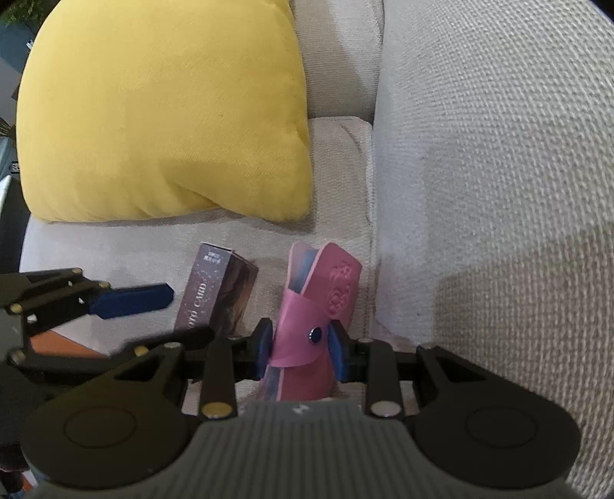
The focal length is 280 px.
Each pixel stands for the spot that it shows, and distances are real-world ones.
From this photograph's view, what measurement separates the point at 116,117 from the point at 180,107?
7.2 cm

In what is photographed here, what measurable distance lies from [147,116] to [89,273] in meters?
0.251

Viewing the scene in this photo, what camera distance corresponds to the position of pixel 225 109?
0.551 feet

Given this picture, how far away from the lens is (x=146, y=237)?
0.284 m

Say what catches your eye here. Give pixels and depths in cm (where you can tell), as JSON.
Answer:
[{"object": "embossed emblem", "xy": [339, 288]}, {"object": "plump yellow fabric cushion", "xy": [165, 111], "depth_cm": 16.8}, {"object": "light grey fabric sofa seat", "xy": [127, 246], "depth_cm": 29.1}, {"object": "grey woven armrest", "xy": [491, 173]}]

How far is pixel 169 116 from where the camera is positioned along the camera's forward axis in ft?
0.553

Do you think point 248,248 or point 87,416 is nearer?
point 87,416

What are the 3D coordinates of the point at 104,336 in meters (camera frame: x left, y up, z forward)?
(0.232, -0.086, 0.260)

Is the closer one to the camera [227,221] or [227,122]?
[227,122]

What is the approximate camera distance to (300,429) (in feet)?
0.167

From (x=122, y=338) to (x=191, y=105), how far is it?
9.57 inches

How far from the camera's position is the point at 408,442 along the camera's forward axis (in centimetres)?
4.5

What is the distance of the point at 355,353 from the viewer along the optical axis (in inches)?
3.92

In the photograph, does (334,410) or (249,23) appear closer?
(334,410)

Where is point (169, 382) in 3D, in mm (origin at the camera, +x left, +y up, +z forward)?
(38, -34, 68)

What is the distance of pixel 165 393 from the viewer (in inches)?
2.46

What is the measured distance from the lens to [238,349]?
9.8cm

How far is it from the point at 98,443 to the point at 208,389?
3.3 cm
